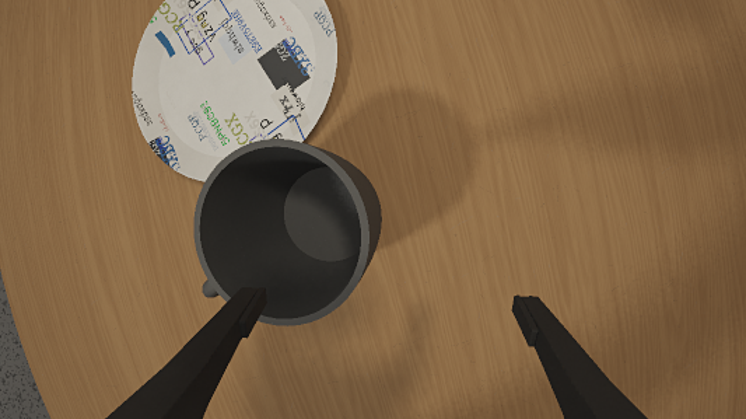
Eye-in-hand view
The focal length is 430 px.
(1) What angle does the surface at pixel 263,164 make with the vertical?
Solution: 2 degrees.
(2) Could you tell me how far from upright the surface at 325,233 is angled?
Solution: 90 degrees.
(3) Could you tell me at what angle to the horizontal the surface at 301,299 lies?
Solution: 88 degrees.
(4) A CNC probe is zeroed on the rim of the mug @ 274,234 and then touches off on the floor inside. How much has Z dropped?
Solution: 11 cm.
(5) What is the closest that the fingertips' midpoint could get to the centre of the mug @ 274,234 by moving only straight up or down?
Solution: 6 cm.
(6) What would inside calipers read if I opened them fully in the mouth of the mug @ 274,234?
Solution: 8 cm.
